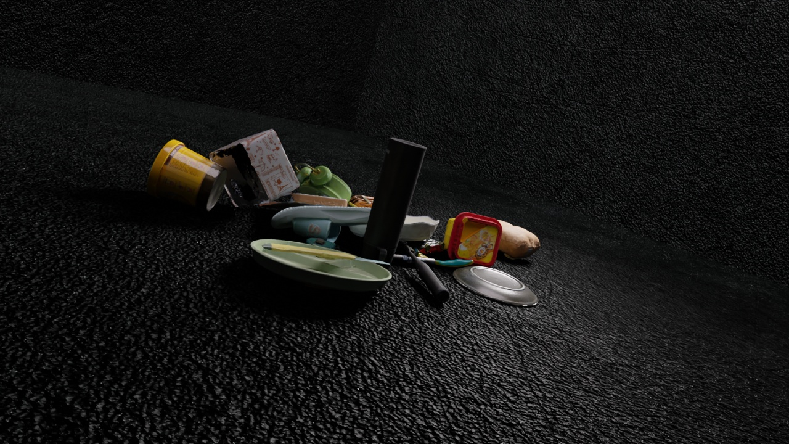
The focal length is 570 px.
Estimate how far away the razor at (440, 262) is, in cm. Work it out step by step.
Opposite edges: (416, 254), (471, 264)
Real size parallel to the image plane ≈ 11.8 cm
Apparent size = √((471 - 416)² + (264 - 254)²) = 56 px
Distance from the camera = focal length · real size / apparent size = 570 · 11.8 / 56 = 120.1 cm
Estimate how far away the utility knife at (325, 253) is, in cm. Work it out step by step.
Opposite edges: (262, 246), (386, 262)
Real size parallel to the image plane ≈ 19.6 cm
Apparent size = √((386 - 262)² + (262 - 246)²) = 125 px
Distance from the camera = focal length · real size / apparent size = 570 · 19.6 / 125 = 89.4 cm
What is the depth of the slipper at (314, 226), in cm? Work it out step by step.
Opposite edges: (271, 221), (365, 225)
Real size parallel to the image plane ≈ 18.6 cm
Apparent size = √((365 - 271)² + (225 - 221)²) = 94 px
Distance from the camera = focal length · real size / apparent size = 570 · 18.6 / 94 = 112.8 cm
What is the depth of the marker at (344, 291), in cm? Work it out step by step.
Opposite edges: (302, 288), (378, 292)
Real size parallel to the image plane ≈ 11.9 cm
Apparent size = √((378 - 302)² + (292 - 288)²) = 76 px
Distance from the camera = focal length · real size / apparent size = 570 · 11.9 / 76 = 89.2 cm
